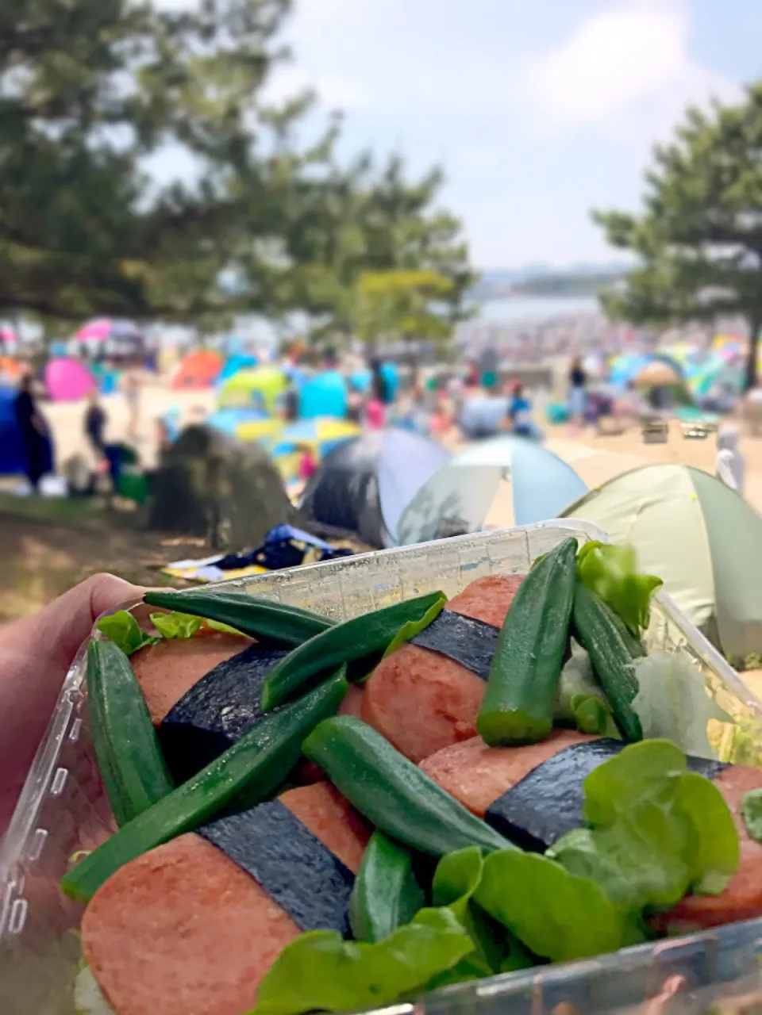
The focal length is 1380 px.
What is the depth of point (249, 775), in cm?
44.4
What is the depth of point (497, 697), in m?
0.444
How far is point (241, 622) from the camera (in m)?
0.493
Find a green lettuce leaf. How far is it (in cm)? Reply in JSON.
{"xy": [652, 829], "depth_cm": 40.9}
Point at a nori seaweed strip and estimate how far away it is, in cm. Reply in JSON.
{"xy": [559, 794], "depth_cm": 42.1}
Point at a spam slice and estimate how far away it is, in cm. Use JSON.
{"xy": [435, 681], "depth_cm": 45.7}
